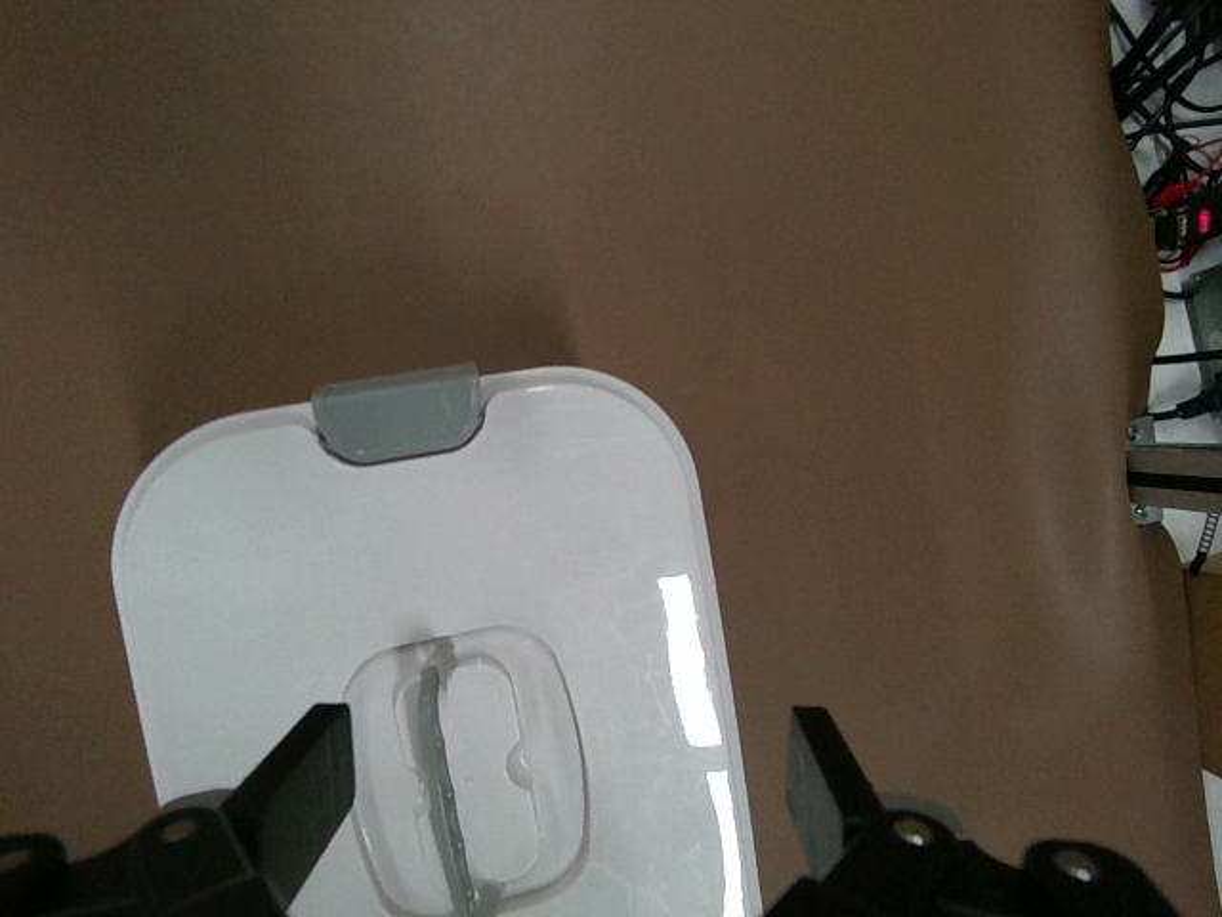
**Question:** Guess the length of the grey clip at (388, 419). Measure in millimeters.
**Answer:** about 63 millimeters

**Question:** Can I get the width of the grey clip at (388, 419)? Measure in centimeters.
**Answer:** about 3.2 centimeters

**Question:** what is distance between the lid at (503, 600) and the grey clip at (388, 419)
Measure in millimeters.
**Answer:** about 88 millimeters

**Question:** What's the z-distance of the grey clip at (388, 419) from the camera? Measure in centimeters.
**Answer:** about 28.7 centimeters

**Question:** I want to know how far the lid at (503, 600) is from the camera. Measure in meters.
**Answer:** about 0.309 meters

